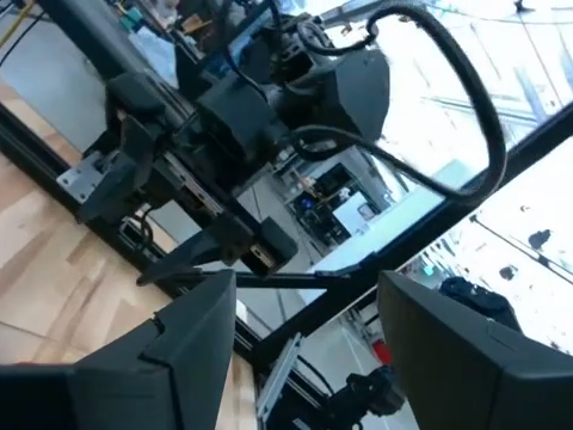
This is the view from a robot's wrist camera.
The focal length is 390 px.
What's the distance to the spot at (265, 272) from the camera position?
11.9 in

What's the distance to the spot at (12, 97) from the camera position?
23.9 in

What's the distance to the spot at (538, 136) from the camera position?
20.4 in

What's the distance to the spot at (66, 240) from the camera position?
19.5 in

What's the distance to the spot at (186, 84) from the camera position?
41.6 in

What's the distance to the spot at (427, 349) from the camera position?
3.1 in

